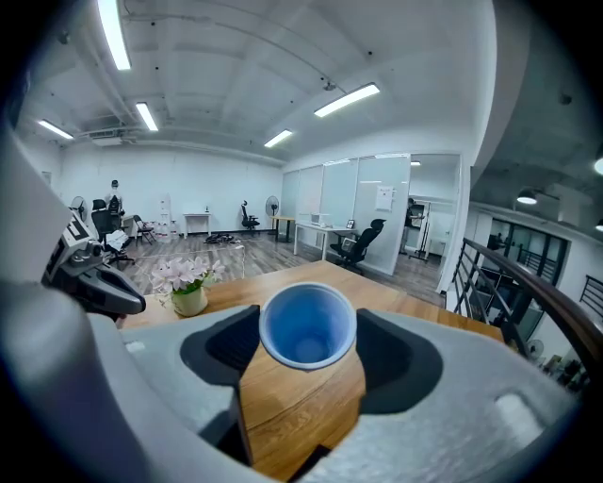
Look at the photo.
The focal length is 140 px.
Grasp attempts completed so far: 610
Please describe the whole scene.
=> A gripper seen up close holds a cup above a wooden tabletop, with a flowering potted plant nearby. Behind it is a large white room with desks, black office chairs and glass partitions under bright ceiling lights. A dark railing on the right overlooks a lower area.
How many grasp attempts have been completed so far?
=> So far, 610 grasp attempts have been completed.
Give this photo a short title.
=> Gripper at work in an open office
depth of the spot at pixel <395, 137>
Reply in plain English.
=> About 2.24 metres.
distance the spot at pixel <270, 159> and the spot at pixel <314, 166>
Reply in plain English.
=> roughly 1.82 metres
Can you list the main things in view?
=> There is a gripper, a cup, a potted plant with flowers, a wooden table, office chairs, desks, glass partitions, ceiling lights and a railing.
